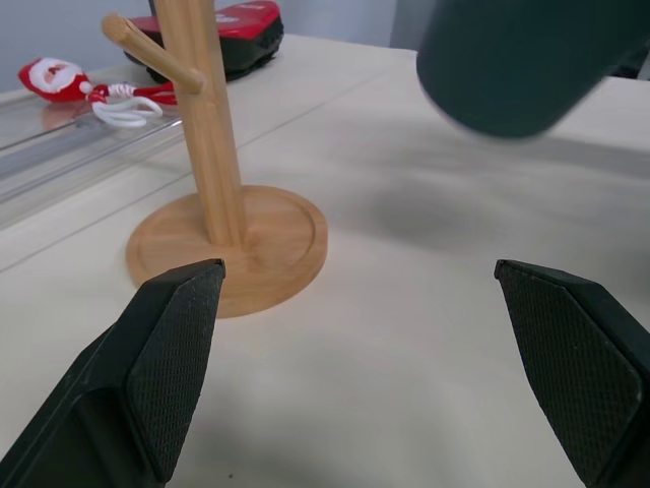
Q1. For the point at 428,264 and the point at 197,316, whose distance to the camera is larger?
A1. the point at 428,264

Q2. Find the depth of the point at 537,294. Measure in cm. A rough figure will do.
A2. 8 centimetres

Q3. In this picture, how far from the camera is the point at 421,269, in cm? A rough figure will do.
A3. 24 centimetres

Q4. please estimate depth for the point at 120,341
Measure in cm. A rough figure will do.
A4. 6 centimetres

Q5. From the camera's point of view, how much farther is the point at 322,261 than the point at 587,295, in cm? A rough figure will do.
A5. 17 centimetres

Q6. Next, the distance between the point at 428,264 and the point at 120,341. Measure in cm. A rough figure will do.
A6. 20 centimetres

